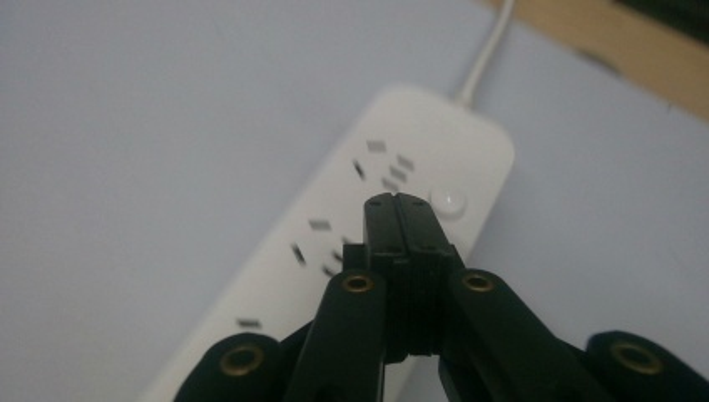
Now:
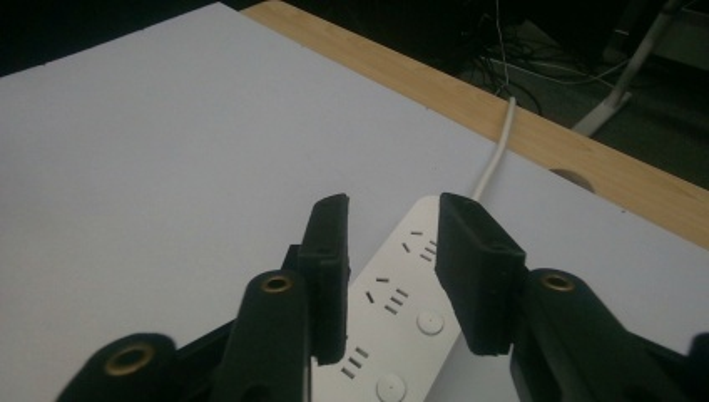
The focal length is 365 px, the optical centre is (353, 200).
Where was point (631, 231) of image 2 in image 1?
[676, 135]
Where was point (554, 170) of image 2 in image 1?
[571, 48]
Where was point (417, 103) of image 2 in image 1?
out of view
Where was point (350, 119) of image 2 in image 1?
out of view
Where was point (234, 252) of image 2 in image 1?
[102, 179]
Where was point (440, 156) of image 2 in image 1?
[417, 28]
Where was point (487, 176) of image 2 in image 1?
[484, 56]
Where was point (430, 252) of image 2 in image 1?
[397, 176]
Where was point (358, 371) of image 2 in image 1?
hidden
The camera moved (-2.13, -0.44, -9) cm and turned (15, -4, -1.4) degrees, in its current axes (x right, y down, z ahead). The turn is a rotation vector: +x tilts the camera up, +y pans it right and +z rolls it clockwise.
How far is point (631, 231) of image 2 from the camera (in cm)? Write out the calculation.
Match in image 1: (676, 135)
Lens distortion: small
With the camera's turn undone = (676, 135) rotated by (-15, 4, 1.4) degrees = (721, 239)
Shift in x = 721 - 631 = 90 px
Pixels from centre = 721 - 353 = 368 px
Depth = (focal length · move right - pixels from centre · move ahead) / shift = (365 · (-2.13) - 368 · (-9)) / 90 = (-777.45 - (-3312)) / 90 = 2534.55 / 90 = 28.2 cm
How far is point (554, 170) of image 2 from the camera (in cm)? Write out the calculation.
Match in image 1: (571, 48)
Lens distortion: small
With the camera's turn undone = (571, 48) rotated by (-15, 4, 1.4) degrees = (593, 153)
Shift in x = 593 - 554 = 39 px
Pixels from centre = 593 - 353 = 240 px
Depth = (focal length · move right - pixels from centre · move ahead) / shift = (365 · (-2.13) - 240 · (-9)) / 39 = (-777.45 - (-2160)) / 39 = 1382.55 / 39 = 35.4 cm
